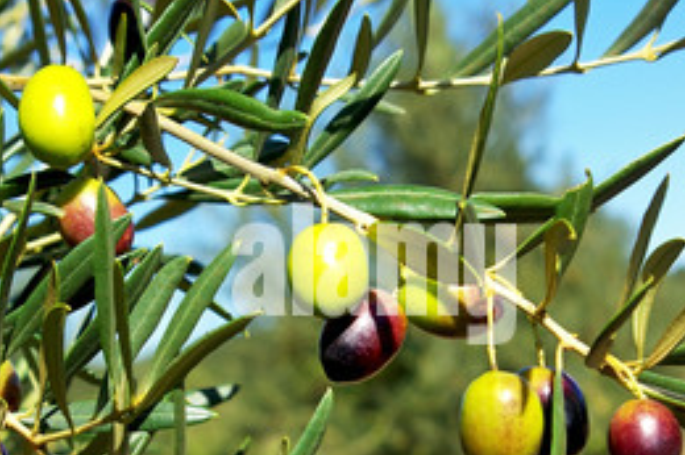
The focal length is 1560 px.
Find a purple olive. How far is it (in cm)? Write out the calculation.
Position in the image: (362, 337)
Opposite edges: (328, 374), (396, 301)
Size in the image = √((396 − 328)² + (374 − 301)²) = 100 px
Real size ≈ 2.2 cm
Depth = focal length × real size ÷ size in the image = 1560 × 2.2 ÷ 100 = 34.3 cm
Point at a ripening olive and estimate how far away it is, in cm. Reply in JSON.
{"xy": [501, 424], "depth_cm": 33.8}
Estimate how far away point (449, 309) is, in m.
0.338
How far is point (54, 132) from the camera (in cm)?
33.1
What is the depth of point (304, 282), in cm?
33.3
